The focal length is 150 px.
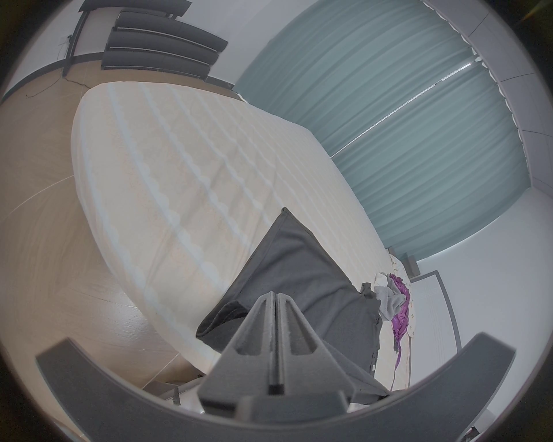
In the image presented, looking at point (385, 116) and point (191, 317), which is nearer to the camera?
point (191, 317)

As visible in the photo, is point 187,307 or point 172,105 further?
point 172,105

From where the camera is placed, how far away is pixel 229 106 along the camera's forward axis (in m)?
0.42

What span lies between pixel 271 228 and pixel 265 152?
259 millimetres

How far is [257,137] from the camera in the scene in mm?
439

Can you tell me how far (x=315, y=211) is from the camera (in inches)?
18.53

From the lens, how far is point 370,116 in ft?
3.77

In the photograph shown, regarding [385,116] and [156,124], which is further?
[385,116]

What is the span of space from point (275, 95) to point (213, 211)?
1.97 metres

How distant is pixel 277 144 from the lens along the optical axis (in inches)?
20.54

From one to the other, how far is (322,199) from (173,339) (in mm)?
576

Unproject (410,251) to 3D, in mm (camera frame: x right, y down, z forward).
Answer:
(1739, 400, 1492)

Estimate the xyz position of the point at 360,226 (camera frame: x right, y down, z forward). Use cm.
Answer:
(51.6, 3.6, 83.7)

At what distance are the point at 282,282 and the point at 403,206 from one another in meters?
1.78

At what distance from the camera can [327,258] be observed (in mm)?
372

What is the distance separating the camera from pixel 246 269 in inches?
8.36

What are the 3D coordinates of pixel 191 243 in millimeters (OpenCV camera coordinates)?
(-108, 30, 179)

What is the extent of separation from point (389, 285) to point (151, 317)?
3.084 feet

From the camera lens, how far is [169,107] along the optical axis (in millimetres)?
235

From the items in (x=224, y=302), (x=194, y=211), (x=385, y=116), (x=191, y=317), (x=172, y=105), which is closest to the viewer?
(x=191, y=317)

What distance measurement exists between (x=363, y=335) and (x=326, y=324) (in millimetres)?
221

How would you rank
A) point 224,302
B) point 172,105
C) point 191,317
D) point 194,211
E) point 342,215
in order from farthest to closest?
point 342,215 → point 172,105 → point 194,211 → point 224,302 → point 191,317

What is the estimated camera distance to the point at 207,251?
189mm
